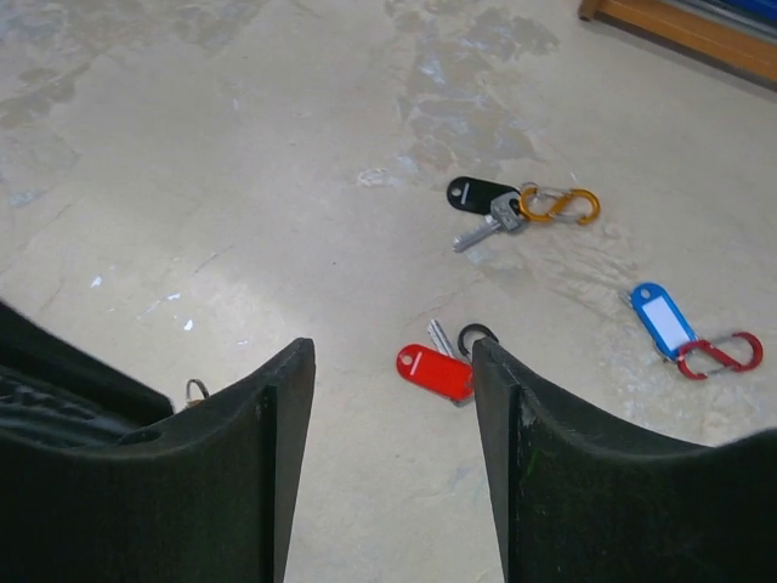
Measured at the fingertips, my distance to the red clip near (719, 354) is 22.3cm.
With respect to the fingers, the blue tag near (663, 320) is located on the right.
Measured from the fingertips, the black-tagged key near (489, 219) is 17.4cm away.
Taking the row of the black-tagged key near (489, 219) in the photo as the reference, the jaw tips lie below it.
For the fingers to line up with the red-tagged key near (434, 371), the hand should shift 2.3cm to the right.
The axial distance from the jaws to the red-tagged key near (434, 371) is 6.1cm.
